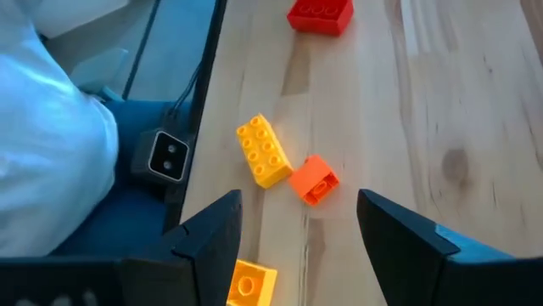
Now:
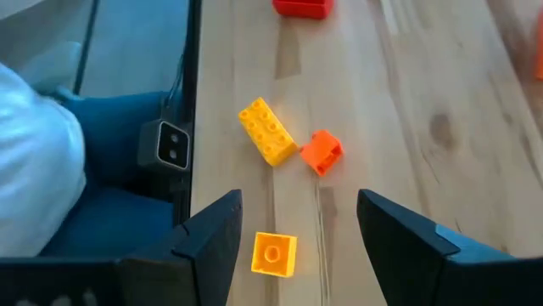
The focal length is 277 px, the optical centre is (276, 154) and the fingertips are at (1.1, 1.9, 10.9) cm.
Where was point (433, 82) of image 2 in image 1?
[454, 110]
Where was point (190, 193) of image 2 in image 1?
[182, 206]
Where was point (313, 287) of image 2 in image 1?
out of view
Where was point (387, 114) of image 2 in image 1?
[395, 144]
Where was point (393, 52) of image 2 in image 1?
[410, 74]
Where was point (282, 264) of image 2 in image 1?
[254, 299]
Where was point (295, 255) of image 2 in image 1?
[272, 290]
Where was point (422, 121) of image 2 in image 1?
[435, 155]
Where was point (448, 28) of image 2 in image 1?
[477, 50]
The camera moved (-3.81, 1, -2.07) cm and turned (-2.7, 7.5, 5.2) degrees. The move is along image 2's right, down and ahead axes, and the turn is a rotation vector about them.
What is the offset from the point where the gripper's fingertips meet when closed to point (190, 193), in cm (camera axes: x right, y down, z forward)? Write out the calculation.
Match in image 1: (182, 206)
Lens distortion: small
Without the rotation = (182, 206) rotated by (2.7, -7.5, -5.2) degrees = (145, 205)
Disparity in x = 145 - 190 = -45 px
Pixels from centre = 145 - 276 = -131 px
Depth = (focal length * move right - pixels from centre * move ahead) / disparity = (277 * (-3.81) - (-131) * (-2.07)) / (-45) = (-1055.37 - 271.17) / (-45) = -1326.54 / (-45) = 29.5 cm
Right of the camera = (x - centre x) * depth / focal length = (190 - 276) * 29.5 / 277 = -9.2 cm
Down from the camera = (y - centre y) * depth / focal length = (193 - 154) * 29.5 / 277 = 4.2 cm
Offset = (right, down, depth) - fingertips = (-9.2, 4.2, 29.5) - (1.1, 1.9, 10.9) = (-10.3, 2.3, 18.6) cm
Between the fingers? no
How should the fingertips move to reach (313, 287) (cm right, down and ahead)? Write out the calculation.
Match in image 1: out of view, so can't triangulate
Depth by eye ~ 23.2 cm
Right of the camera ~ 3.1 cm
Down from the camera ~ 11.3 cm
Offset = (right, down, depth) - fingertips = (3.1, 11.3, 23.2) - (1.1, 1.9, 10.9) = (2.0, 9.4, 12.3) cm
Between the fingers? no
